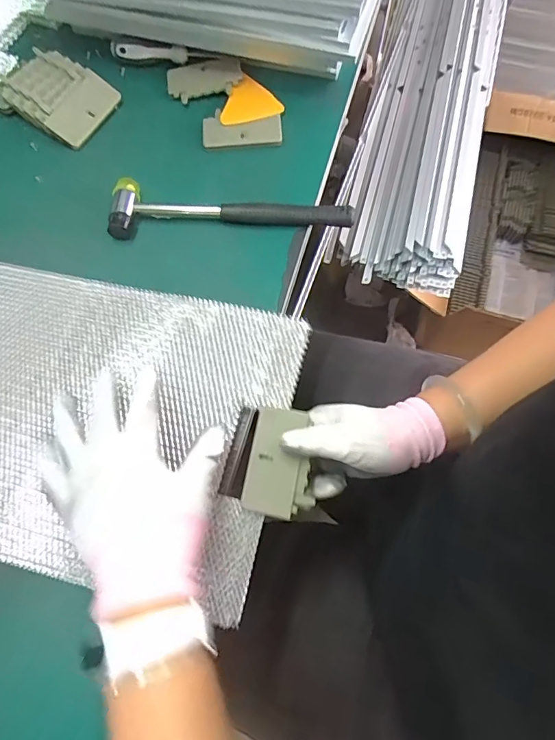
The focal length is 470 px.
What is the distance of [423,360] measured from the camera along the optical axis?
60.8cm

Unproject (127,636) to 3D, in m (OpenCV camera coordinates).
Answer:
(-0.083, 0.148, 0.259)

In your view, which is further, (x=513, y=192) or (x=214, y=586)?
(x=513, y=192)

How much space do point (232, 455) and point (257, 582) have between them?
0.183 m

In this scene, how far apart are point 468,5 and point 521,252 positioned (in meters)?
0.472

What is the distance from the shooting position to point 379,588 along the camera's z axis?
423 mm

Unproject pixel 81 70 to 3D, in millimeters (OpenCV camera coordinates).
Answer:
(-219, -334, 522)

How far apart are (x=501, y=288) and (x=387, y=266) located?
0.458 m

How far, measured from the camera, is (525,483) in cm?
27.2

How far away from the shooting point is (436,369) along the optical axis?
1.959 ft

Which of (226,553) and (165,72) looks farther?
(165,72)

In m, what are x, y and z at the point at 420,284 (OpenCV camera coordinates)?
(0.201, -0.121, 0.659)

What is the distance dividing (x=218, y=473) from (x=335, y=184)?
0.861 m

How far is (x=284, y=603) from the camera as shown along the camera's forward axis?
0.477 m

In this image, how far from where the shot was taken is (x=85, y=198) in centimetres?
50.7

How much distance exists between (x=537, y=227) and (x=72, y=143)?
0.921m

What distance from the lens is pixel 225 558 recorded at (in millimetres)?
360

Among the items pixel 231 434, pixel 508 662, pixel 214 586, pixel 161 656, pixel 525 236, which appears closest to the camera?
pixel 508 662

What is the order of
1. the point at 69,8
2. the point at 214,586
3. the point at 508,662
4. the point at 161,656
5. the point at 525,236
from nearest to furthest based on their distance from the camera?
the point at 508,662, the point at 161,656, the point at 214,586, the point at 69,8, the point at 525,236

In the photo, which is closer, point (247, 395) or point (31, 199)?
point (247, 395)

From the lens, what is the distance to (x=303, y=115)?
0.528 meters

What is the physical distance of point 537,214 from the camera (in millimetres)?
1004

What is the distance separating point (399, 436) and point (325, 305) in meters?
0.865
